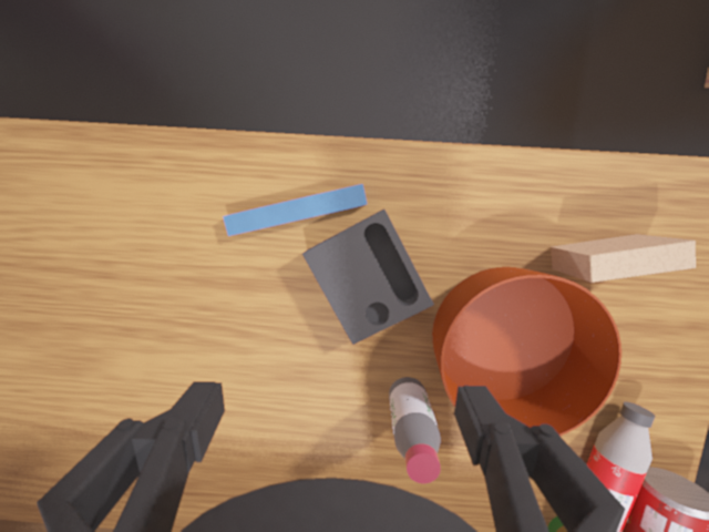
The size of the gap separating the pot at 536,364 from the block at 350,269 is 14 mm.
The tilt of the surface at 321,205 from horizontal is 0 deg.
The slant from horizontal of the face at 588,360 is 86 deg.
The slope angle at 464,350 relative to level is 0 deg.
